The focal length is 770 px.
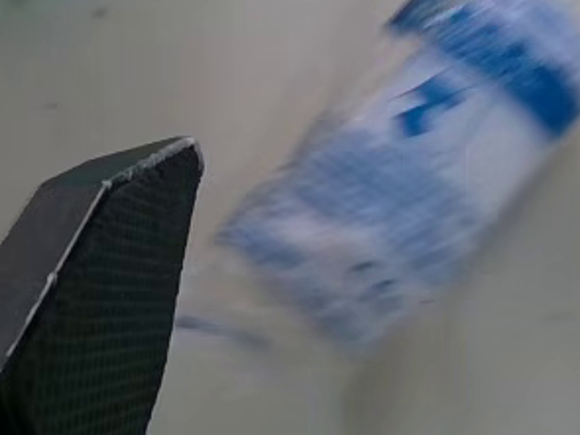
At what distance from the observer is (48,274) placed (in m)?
0.07

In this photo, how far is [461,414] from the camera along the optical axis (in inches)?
4.98

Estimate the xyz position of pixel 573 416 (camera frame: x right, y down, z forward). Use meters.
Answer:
(0.045, 0.031, 0.121)

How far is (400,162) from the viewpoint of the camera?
4.75 inches

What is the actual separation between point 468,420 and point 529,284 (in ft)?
0.08

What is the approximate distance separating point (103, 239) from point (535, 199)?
85 millimetres

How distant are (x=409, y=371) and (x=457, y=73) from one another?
50 millimetres

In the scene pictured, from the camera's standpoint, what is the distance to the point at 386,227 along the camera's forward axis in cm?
12.0

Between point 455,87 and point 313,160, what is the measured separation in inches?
1.01

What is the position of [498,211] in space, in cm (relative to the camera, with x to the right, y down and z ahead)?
(3.5, -0.1, 12.7)

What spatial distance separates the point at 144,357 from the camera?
0.08 metres

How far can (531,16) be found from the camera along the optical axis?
121 millimetres

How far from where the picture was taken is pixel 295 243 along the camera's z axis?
121 millimetres

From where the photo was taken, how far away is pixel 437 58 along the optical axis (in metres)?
0.12

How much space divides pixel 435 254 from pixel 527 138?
25mm

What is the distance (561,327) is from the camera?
0.13 meters

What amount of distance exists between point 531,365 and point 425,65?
52 millimetres

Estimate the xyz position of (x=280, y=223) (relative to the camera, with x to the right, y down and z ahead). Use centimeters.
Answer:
(-0.1, 0.1, 12.2)
